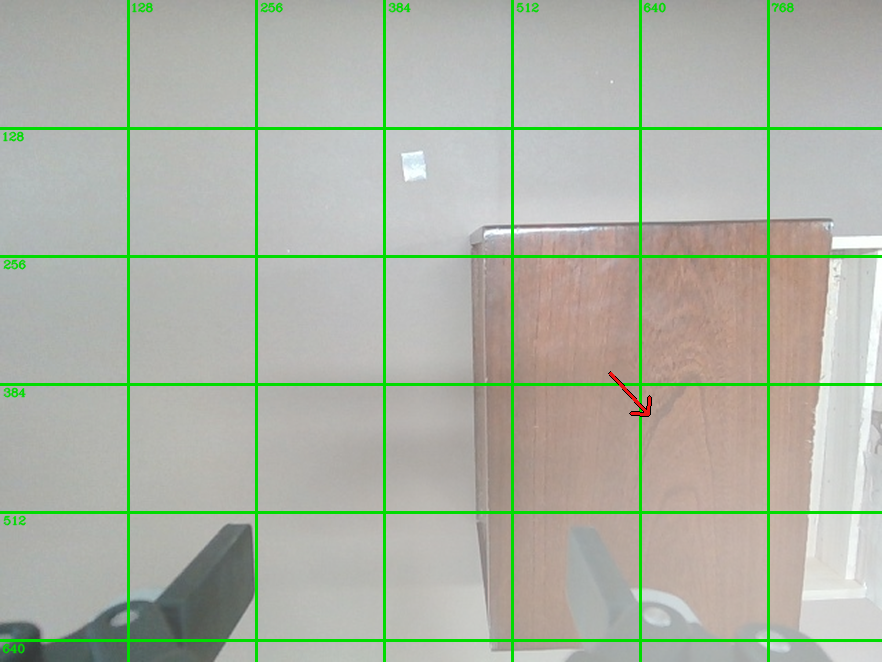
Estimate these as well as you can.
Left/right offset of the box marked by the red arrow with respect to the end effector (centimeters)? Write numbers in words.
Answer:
Right by sixteen centimetres.
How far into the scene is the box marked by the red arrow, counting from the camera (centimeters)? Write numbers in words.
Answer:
Forty-one centimetres.
